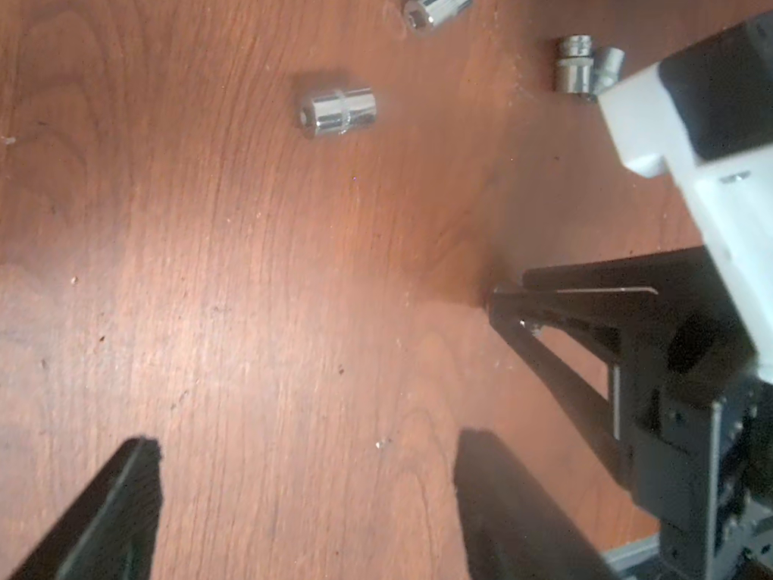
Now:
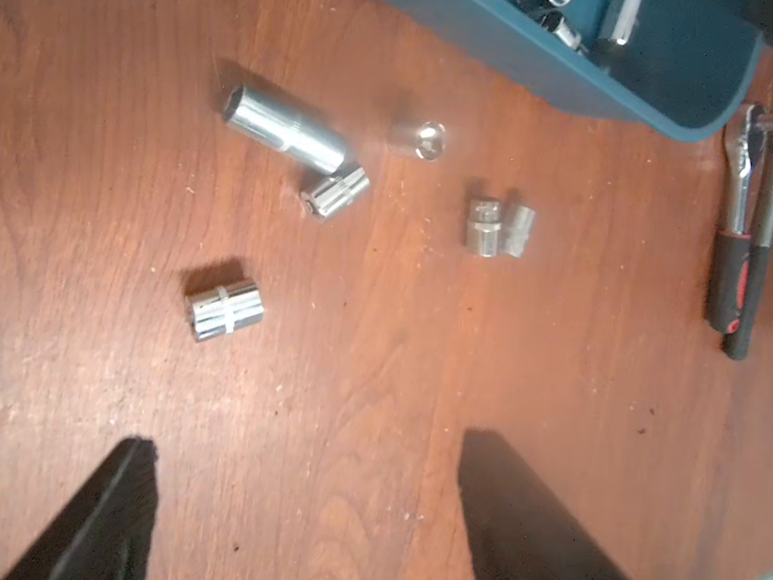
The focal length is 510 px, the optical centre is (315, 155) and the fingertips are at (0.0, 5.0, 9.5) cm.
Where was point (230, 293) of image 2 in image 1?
[346, 93]
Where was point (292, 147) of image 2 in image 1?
out of view
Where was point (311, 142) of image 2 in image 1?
out of view
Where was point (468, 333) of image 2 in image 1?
[555, 182]
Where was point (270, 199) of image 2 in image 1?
[373, 12]
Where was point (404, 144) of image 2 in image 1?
out of view
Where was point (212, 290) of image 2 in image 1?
[328, 90]
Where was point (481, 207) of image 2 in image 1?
[575, 40]
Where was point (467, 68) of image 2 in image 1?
out of view
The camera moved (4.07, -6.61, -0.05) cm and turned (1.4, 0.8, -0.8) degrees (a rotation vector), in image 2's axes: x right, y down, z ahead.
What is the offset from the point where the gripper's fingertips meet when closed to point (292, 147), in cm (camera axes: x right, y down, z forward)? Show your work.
Match in image 1: out of view, so can't triangulate
Estimated depth ~ 19.4 cm
Right of the camera = (x - centre x) * depth / focal length = (292 - 315) * 19.4 / 510 = -0.9 cm
Down from the camera = (y - centre y) * depth / focal length = (147 - 155) * 19.4 / 510 = -0.3 cm
From the fingertips = (right, down, depth) - fingertips = (-0.9, -0.3, 19.4) - (0.0, 5.0, 9.5) = (-0.9, -5.3, 9.9) cm
Between the fingers? no
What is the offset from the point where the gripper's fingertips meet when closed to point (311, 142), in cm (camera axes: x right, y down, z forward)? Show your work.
Match in image 1: out of view, so can't triangulate
Estimated depth ~ 19.6 cm
Right of the camera = (x - centre x) * depth / focal length = (311 - 315) * 19.6 / 510 = -0.2 cm
Down from the camera = (y - centre y) * depth / focal length = (142 - 155) * 19.6 / 510 = -0.5 cm
From the fingertips = (right, down, depth) - fingertips = (-0.2, -0.5, 19.6) - (0.0, 5.0, 9.5) = (-0.2, -5.5, 10.1) cm
Between the fingers? no
